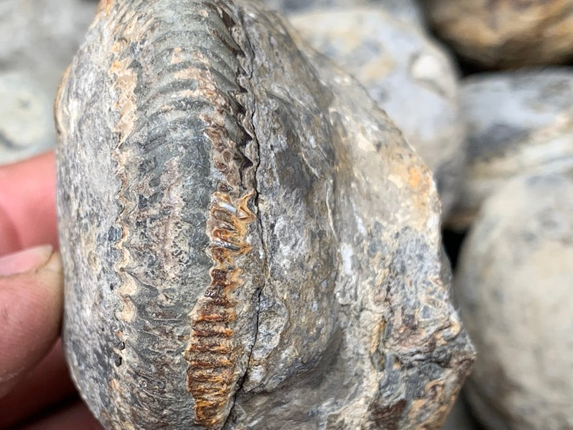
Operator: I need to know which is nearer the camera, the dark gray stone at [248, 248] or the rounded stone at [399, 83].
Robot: the dark gray stone
